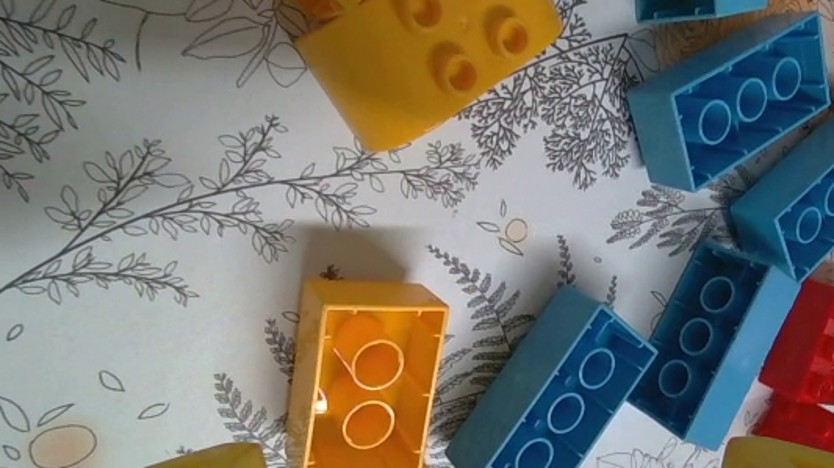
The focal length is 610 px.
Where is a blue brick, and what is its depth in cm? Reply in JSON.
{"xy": [579, 360], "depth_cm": 17.9}
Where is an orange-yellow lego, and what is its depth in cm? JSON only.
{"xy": [460, 22], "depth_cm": 13.9}
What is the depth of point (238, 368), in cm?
15.4
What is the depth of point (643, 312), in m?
0.216
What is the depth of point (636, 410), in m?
0.226
